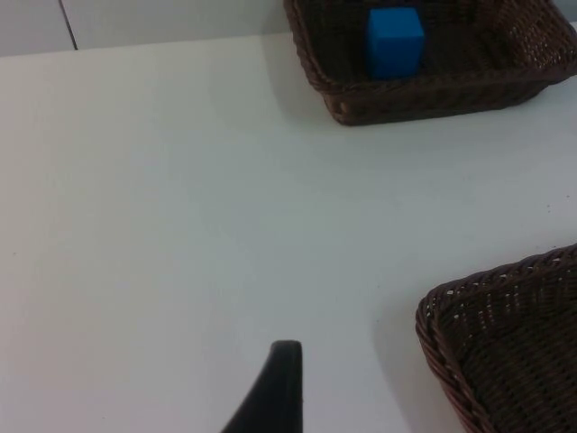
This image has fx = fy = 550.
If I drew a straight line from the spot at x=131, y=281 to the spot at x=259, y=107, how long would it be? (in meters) Approximately 0.241 meters.
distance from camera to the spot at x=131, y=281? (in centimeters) About 47.5 centimeters.
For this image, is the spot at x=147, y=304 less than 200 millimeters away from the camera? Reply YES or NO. NO
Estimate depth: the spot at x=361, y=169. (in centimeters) It's about 55.7 centimeters away.
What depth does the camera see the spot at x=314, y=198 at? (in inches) It's 21.0 inches away.
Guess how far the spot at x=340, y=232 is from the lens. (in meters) Approximately 0.512 meters.
